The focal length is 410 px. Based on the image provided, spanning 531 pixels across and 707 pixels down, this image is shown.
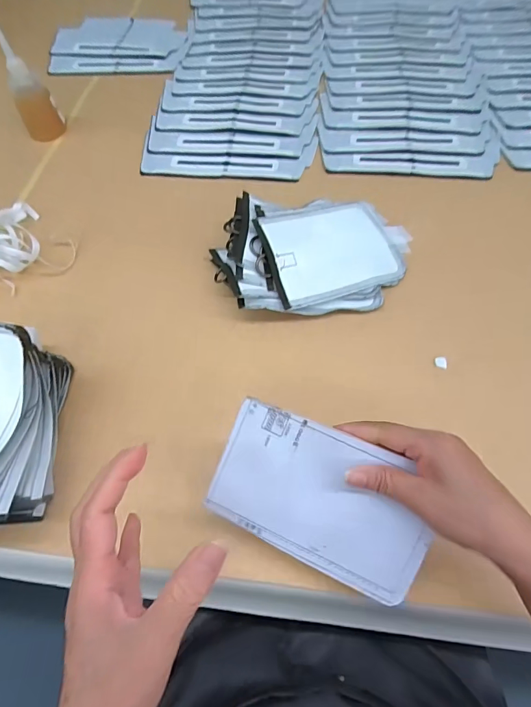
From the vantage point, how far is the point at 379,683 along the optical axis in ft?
1.343

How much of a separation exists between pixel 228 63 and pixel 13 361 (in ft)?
2.424

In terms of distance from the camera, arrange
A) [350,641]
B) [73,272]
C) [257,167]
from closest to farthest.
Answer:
[350,641] → [73,272] → [257,167]

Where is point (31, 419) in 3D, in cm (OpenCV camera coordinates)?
(-22.2, 6.2, 38.9)

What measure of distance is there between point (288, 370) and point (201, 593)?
0.303 meters

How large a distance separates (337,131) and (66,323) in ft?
1.742

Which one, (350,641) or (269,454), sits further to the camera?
(350,641)

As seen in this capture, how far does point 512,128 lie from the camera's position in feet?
2.216

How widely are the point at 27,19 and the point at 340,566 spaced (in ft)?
3.947

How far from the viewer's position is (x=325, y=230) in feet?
1.751

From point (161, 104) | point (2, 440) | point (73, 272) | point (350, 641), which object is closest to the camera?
point (2, 440)

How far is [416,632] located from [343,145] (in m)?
0.667

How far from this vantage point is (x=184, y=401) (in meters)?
0.463

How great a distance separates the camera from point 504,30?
83.0 centimetres

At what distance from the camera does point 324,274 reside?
51.2cm

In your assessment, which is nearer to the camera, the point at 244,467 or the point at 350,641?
the point at 244,467

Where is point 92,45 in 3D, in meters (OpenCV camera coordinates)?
(-0.364, -0.649, 0.864)

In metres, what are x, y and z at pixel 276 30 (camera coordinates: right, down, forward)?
(0.024, -0.676, 0.858)

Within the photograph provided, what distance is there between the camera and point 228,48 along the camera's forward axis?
837 millimetres

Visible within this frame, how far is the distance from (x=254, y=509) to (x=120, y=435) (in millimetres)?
175

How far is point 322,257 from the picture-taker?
519 mm

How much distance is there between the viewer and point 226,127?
0.713 metres
